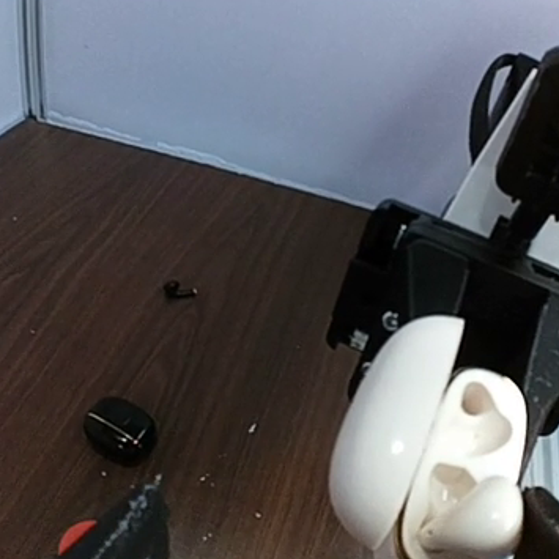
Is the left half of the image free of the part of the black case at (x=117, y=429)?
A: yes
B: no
B
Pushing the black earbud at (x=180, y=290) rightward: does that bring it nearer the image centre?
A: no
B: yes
B
